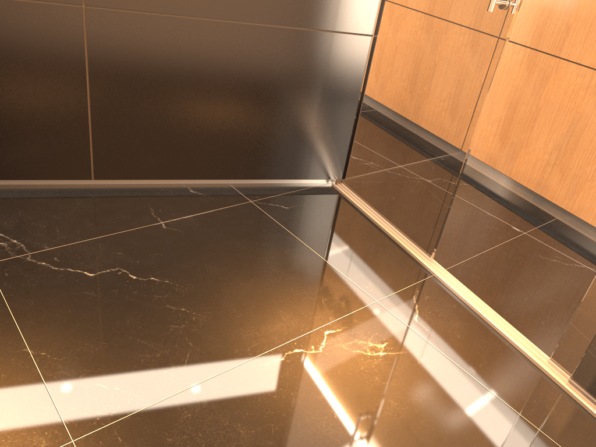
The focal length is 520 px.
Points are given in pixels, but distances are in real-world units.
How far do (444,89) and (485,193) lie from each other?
53.4 inches

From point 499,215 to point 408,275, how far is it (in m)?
1.09

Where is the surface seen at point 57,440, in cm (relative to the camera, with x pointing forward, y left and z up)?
(152, 71, -64)

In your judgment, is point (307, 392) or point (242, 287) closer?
point (307, 392)

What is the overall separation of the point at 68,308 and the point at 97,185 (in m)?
1.02

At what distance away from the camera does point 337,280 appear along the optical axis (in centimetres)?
242

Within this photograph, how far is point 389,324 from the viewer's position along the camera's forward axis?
2202mm

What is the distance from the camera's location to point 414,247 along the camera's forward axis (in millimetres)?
2743

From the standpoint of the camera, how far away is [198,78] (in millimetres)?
2659

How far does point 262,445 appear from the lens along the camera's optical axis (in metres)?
1.61

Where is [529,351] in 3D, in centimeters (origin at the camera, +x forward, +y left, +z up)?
(218, -98, -54)

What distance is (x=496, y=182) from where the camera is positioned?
376 cm

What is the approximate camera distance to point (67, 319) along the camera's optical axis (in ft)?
6.36

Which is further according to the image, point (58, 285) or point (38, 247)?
point (38, 247)

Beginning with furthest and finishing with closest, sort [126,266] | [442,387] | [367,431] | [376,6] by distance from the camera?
[376,6] > [126,266] > [442,387] > [367,431]

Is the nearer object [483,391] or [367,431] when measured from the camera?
[367,431]

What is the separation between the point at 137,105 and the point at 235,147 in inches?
22.6

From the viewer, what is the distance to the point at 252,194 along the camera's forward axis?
303 cm

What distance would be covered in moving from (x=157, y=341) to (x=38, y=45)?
1.49 m

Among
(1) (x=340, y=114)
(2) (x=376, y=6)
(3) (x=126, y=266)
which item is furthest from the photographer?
(1) (x=340, y=114)

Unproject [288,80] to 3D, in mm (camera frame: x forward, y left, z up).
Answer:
(2811, 52, 781)

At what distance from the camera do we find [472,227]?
310cm

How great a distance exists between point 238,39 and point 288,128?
0.58 m
